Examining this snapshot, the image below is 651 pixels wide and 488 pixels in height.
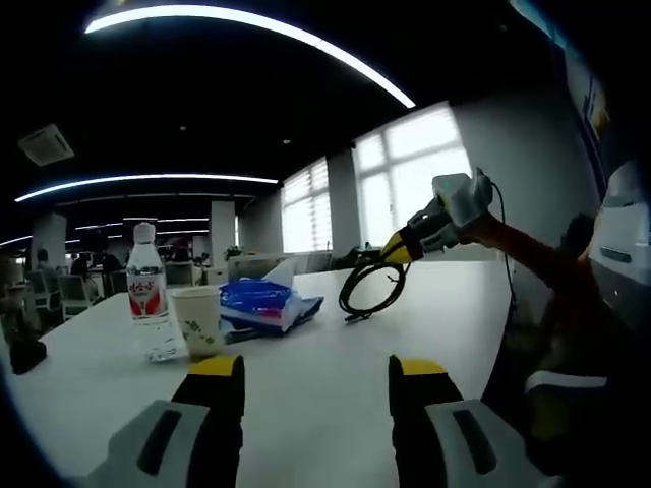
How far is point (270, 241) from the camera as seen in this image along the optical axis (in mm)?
5377

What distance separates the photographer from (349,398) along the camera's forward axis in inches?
6.30

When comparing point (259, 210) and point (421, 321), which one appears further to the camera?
point (259, 210)

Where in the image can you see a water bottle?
[148,290]

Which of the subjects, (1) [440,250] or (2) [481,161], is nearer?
(1) [440,250]

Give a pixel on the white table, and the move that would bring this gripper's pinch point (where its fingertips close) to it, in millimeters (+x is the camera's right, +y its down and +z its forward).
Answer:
(305, 356), offset (-19, 77, 128)

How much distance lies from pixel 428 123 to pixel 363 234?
195.2 cm

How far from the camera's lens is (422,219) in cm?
31.9

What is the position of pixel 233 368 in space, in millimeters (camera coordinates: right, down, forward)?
(-42, 53, 85)

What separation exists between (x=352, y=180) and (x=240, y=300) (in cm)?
335.9

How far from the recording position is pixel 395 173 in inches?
109.69

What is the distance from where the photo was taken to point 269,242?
5.394 m

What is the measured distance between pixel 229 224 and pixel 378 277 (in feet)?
16.907

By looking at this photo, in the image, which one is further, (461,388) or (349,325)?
(349,325)

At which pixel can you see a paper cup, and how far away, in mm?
(197,320), 232 mm

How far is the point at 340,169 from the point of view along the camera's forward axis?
11.753 feet

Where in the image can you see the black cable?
[371, 290]

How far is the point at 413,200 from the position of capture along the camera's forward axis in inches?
101.92

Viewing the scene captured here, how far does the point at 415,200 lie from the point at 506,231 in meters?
2.578

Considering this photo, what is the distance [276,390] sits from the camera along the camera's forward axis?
0.574 ft

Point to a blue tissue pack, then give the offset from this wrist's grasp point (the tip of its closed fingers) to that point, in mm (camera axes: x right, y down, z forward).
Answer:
(262, 305), offset (-93, 29, 206)

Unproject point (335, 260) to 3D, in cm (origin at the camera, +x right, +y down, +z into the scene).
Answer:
(17.4, 7.1, 307.8)
